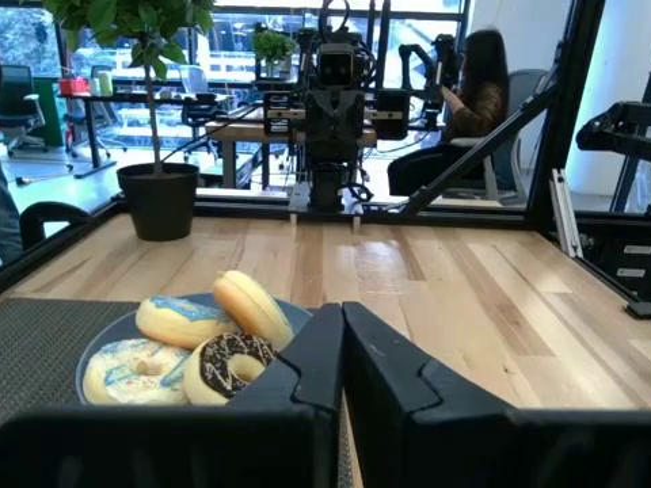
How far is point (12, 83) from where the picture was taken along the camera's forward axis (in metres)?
3.978

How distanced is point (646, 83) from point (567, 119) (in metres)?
3.351

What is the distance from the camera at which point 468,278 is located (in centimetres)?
57.4

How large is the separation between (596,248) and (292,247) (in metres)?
0.528

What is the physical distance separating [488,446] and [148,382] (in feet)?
0.957

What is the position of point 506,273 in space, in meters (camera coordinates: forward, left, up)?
(0.595, -0.240, -0.039)

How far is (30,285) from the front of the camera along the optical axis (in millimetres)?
487

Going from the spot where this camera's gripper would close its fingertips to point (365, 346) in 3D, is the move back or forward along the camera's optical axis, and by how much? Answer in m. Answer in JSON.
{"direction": "back", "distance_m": 0.029}

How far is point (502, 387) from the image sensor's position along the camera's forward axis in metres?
0.372

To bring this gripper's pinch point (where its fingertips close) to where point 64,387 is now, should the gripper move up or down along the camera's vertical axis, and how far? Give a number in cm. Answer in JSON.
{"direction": "down", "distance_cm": 9.3}

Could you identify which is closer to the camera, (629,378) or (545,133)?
(629,378)

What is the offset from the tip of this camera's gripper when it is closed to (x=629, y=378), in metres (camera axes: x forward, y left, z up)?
(0.283, -0.261, -0.098)

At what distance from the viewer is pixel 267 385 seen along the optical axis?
65 millimetres

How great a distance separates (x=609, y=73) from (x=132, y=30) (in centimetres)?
390.9

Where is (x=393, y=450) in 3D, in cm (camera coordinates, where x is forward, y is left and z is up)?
(6.4, -1.0, -3.0)

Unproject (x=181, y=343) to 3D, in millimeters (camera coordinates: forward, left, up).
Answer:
(334, 112, -77)

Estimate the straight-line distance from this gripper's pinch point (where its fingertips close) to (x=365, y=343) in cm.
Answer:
2.9

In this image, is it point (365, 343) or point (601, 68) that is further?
point (601, 68)

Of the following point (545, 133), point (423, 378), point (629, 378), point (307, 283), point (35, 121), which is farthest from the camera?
point (35, 121)

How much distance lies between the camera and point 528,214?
0.768m

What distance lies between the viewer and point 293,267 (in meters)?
0.573

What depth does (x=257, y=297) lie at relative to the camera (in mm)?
340

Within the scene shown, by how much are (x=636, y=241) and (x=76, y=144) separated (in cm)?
476.5

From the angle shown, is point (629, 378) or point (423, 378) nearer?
point (423, 378)

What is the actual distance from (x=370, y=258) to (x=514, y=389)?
28.3cm

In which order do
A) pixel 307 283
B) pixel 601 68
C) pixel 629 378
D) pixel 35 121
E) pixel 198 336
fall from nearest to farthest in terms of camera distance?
pixel 198 336 → pixel 629 378 → pixel 307 283 → pixel 601 68 → pixel 35 121

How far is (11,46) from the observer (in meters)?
3.930
